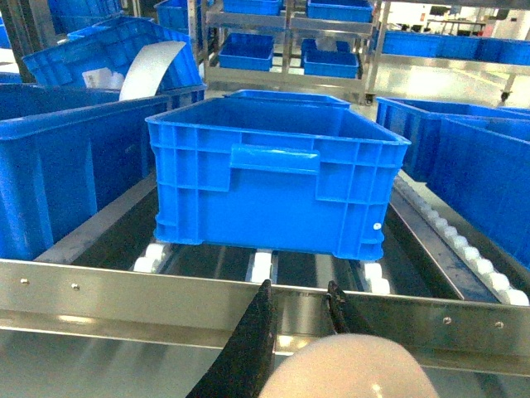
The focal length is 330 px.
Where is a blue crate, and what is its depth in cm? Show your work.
Position in the image: (277, 177)
Opposite edges: (156, 160), (393, 183)
Span in the image = sqrt((393 - 156)**2 + (183 - 160)**2) = 238 px
Physical span ~ 28.3 cm
Depth = focal length * physical span / span in the image = 330 * 28.3 / 238 = 39.2 cm
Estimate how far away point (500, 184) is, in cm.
53.3
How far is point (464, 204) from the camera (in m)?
0.641
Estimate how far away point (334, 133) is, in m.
0.783
